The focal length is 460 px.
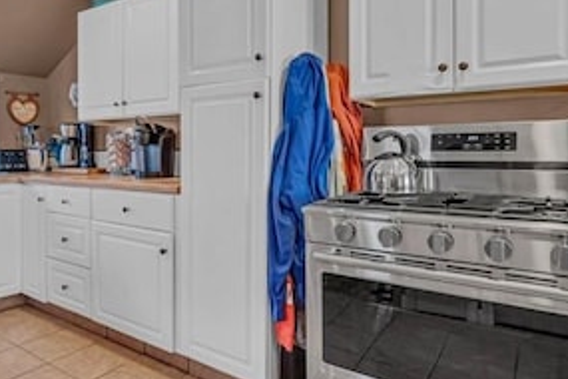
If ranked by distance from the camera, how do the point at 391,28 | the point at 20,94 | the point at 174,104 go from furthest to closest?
the point at 20,94 → the point at 174,104 → the point at 391,28

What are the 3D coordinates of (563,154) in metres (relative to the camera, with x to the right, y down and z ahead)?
(0.97, -0.15, 2.03)

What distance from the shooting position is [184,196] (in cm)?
213

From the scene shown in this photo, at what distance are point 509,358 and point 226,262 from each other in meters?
1.02

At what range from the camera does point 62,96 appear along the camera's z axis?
3567 mm

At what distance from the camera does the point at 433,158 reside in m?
2.15

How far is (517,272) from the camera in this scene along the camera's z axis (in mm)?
1441

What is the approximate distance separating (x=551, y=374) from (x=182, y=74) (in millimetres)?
1646

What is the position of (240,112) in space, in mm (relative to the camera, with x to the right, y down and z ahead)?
(-211, -333, 1979)

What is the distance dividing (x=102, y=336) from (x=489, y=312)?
2.01 m

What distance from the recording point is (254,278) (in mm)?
1990

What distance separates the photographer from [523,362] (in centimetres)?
147

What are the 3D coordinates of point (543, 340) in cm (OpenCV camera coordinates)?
(62, 37, 145)

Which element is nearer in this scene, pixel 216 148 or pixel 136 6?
pixel 216 148

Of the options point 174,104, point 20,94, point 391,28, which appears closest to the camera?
point 391,28

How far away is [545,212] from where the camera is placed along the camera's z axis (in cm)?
159

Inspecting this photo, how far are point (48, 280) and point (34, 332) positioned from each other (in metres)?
0.32

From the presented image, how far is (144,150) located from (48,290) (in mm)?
1104

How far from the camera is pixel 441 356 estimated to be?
1546 mm

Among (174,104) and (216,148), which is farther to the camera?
(174,104)

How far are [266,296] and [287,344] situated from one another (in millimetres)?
195

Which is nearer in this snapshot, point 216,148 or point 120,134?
point 216,148

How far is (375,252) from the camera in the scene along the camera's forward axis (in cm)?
158
